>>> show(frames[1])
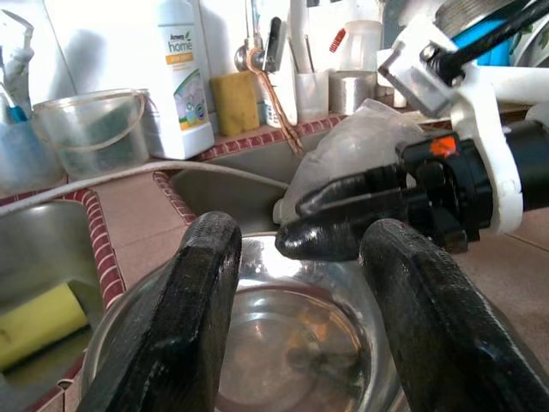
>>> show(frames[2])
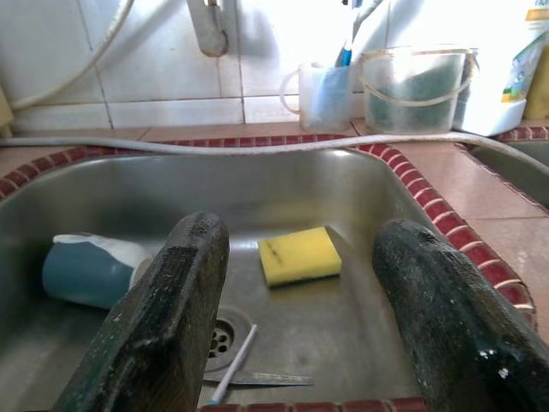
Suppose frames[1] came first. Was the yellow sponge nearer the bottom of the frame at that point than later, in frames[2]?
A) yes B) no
B)
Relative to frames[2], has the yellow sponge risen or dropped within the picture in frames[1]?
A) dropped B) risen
B)
